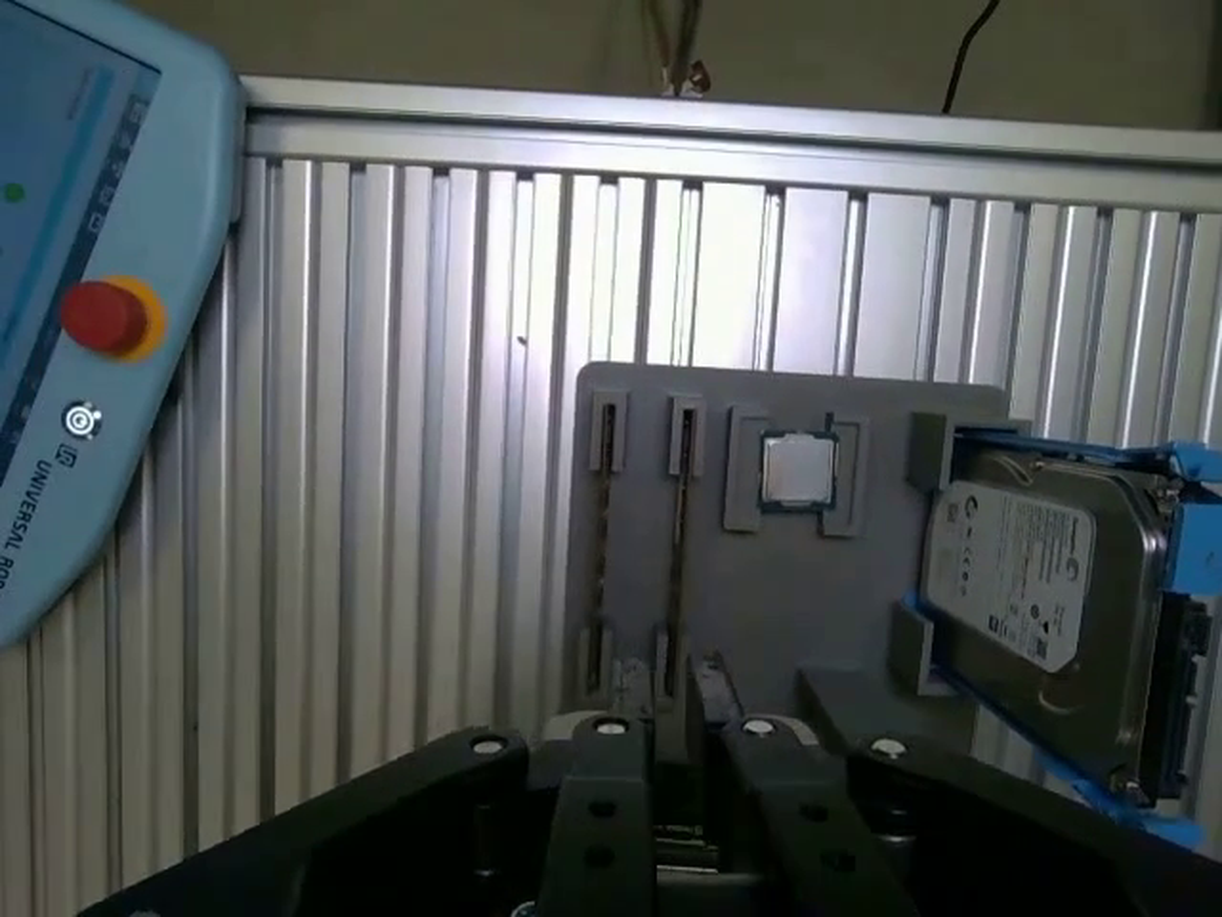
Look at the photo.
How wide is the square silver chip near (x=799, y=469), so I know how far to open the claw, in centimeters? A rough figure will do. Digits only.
3

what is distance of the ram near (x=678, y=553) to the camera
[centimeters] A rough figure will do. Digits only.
36

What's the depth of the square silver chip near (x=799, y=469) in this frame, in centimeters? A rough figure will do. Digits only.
35

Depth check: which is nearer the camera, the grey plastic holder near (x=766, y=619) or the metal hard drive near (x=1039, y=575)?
metal hard drive

